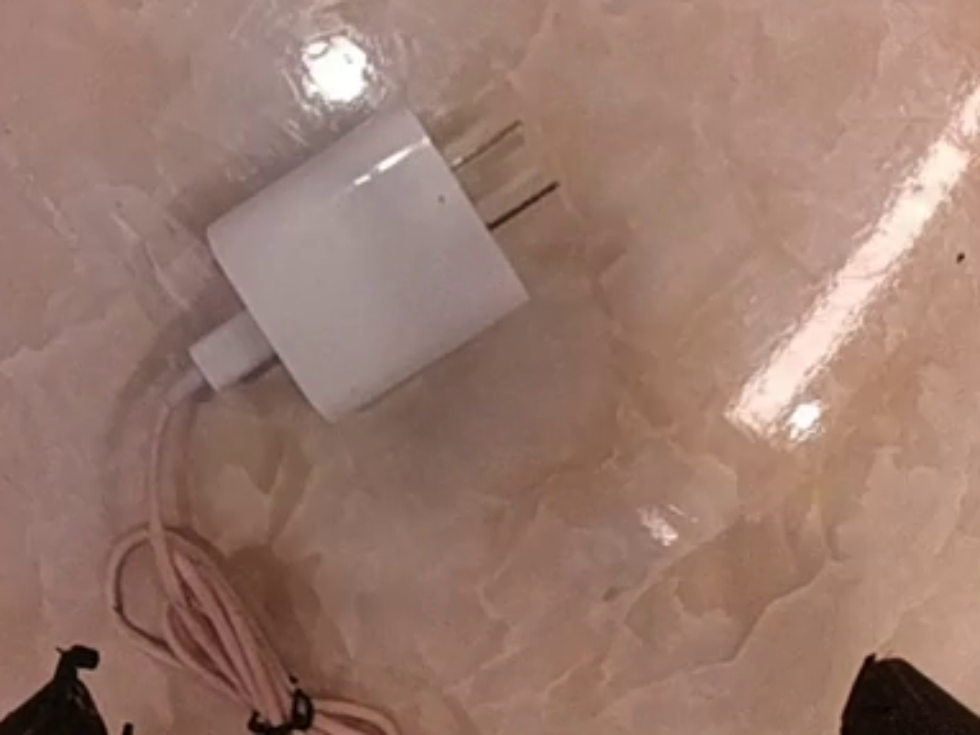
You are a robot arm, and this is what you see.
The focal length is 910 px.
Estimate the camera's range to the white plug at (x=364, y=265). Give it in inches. That's 5.9 in.
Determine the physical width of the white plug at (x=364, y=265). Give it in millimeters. Looks like 39 mm.
